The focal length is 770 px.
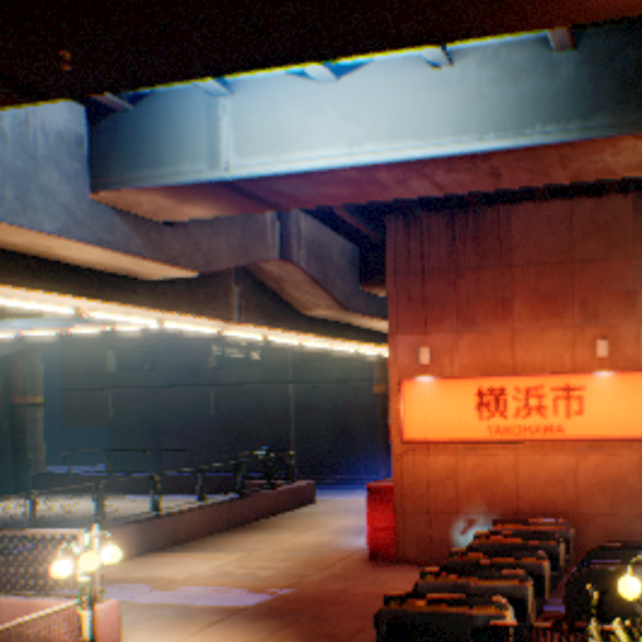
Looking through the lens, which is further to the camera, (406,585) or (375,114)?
(406,585)

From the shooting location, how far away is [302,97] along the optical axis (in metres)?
12.6

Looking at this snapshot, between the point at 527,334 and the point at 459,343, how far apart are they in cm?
171

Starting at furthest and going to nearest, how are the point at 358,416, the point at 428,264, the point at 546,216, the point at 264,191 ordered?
the point at 358,416
the point at 428,264
the point at 546,216
the point at 264,191

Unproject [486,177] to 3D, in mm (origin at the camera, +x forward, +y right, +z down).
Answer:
(12458, 2696, -2230)

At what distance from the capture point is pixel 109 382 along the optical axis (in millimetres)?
54285

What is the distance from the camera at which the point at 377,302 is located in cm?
2525

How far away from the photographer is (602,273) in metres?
17.6

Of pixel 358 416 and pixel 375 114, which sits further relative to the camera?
pixel 358 416

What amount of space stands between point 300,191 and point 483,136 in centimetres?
353

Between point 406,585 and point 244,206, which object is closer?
point 244,206

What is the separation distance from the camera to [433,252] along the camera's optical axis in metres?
19.5

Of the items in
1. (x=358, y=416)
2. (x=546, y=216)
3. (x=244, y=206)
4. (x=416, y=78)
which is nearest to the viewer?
(x=416, y=78)

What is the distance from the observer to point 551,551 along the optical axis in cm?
1516

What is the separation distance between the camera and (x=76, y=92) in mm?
9778

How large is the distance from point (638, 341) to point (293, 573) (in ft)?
33.0

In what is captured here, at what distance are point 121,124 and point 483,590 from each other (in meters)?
9.58

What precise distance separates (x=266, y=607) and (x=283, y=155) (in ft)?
29.3

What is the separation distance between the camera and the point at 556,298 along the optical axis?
18018 millimetres

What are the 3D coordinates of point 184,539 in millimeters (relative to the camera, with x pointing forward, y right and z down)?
(24212, -4012, 6788)

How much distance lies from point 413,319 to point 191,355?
33.9 metres

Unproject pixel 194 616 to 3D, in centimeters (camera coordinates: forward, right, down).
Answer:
(1542, -244, 591)

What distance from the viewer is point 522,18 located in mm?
7440
